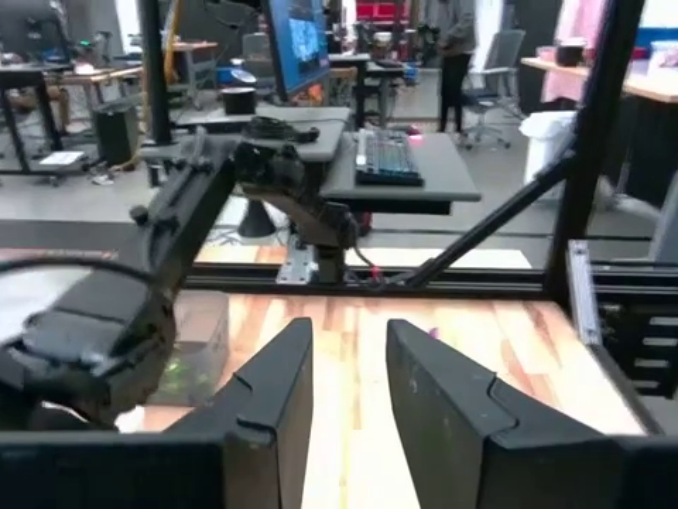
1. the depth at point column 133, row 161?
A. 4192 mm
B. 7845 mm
A
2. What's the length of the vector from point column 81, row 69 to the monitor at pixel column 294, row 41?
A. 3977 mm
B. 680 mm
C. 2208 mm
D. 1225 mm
A
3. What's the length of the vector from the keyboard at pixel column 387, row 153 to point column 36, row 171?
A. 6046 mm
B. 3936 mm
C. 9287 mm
B
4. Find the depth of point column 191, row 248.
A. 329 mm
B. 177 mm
A
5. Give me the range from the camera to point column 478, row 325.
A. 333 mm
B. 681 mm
B
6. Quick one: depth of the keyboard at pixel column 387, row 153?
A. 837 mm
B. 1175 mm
B
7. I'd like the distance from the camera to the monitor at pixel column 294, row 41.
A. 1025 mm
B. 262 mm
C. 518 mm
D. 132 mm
A
